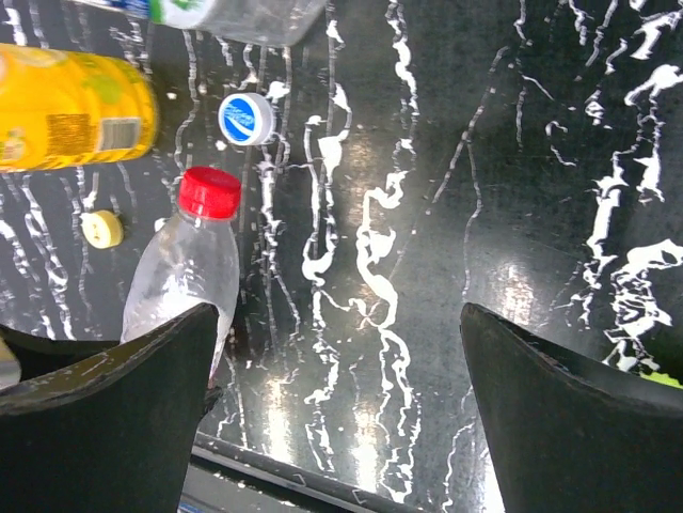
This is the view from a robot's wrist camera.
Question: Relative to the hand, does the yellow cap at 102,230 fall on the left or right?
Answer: I'd say left.

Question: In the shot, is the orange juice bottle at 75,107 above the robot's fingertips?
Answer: Yes.

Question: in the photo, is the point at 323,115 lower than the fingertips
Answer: No.

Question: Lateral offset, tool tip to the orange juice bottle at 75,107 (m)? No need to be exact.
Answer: Probably 0.15 m left.

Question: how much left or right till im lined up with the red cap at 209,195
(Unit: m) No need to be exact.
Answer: I'd say 0.07 m left.

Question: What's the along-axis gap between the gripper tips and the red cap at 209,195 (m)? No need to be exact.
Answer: 0.09 m forward.

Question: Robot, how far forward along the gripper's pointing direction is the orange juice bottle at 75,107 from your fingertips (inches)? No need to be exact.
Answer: 5 in from the fingertips.

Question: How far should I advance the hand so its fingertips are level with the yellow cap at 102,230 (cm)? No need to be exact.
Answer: 15 cm or so.

